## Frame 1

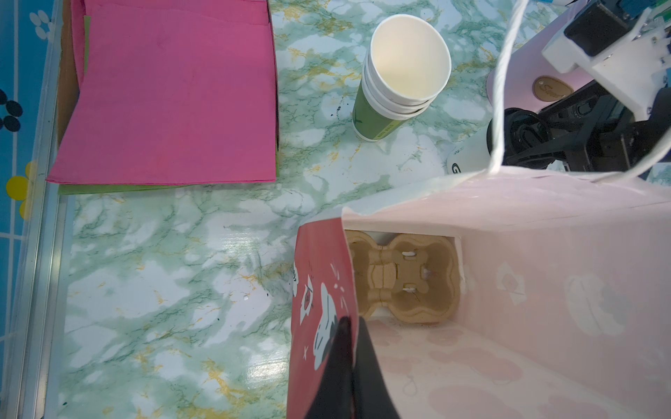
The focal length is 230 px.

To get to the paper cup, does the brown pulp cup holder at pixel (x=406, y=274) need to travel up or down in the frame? Up
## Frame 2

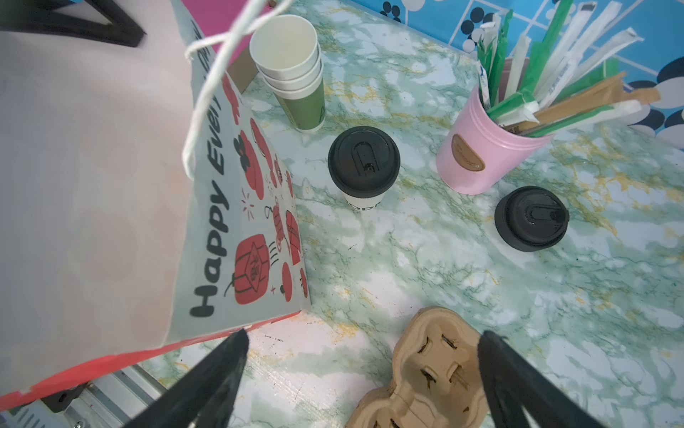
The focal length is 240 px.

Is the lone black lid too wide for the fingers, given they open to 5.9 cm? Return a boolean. True
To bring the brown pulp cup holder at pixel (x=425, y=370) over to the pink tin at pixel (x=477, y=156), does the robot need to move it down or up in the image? Up
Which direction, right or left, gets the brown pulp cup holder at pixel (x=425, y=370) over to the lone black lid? Right
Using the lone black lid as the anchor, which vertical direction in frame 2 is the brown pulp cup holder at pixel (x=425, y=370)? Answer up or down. Down
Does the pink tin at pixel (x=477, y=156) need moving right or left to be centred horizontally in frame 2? Left
